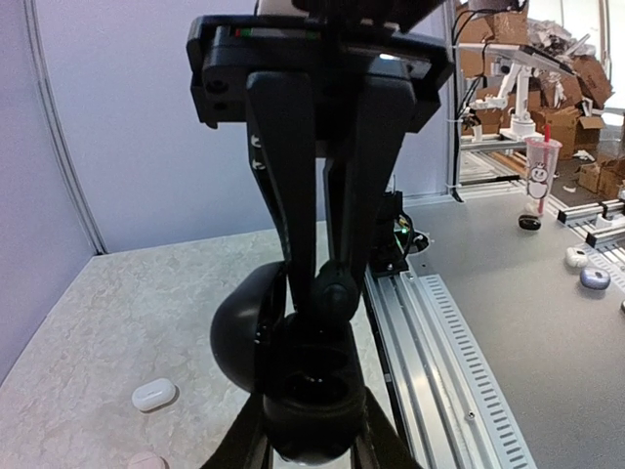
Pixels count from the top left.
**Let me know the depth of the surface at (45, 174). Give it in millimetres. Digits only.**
662

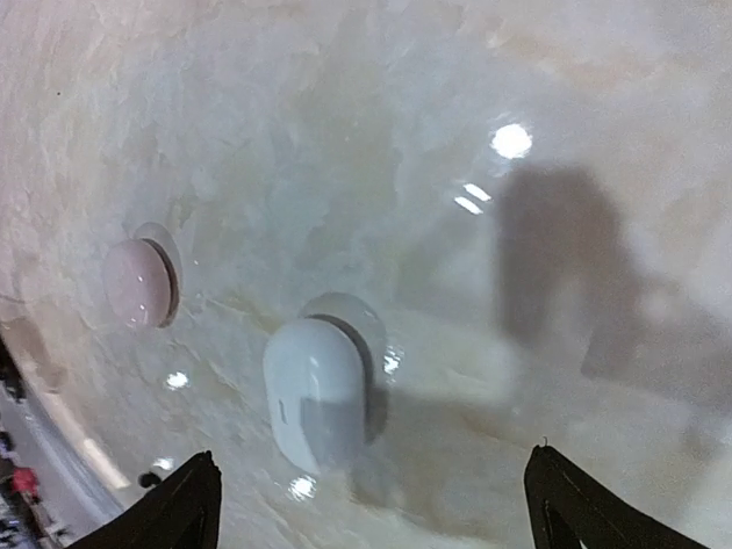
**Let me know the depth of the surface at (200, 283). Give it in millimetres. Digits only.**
180

